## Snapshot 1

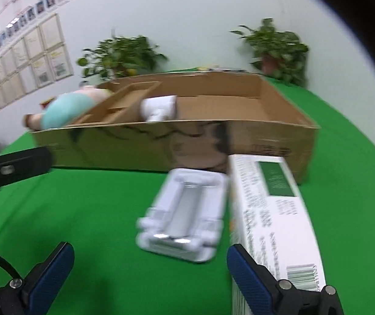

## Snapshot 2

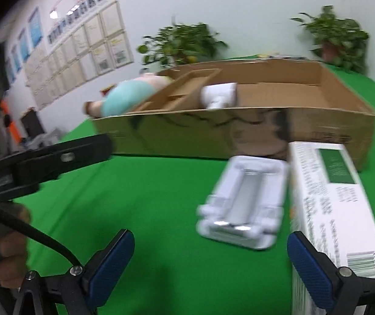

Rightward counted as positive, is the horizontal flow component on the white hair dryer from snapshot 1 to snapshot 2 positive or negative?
Positive.
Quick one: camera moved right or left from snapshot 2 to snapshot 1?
Right.
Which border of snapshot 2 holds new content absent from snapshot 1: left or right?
Left.
